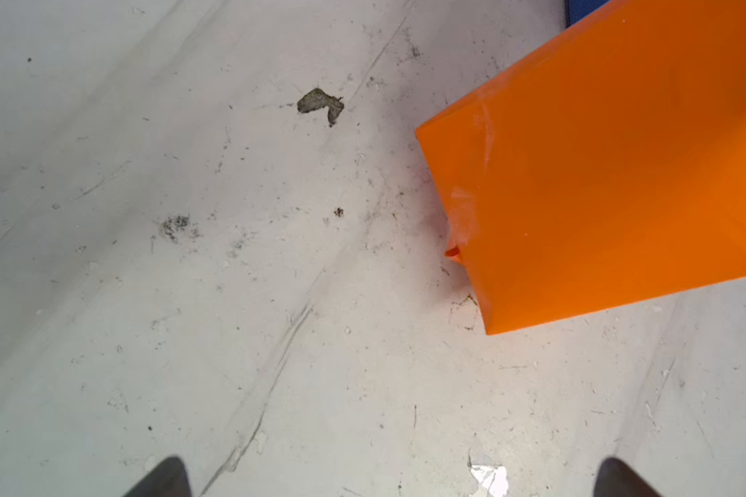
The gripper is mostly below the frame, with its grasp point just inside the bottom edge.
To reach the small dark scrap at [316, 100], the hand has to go left.
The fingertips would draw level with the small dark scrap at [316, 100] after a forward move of 26 centimetres.
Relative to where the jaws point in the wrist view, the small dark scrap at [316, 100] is 2 centimetres up.
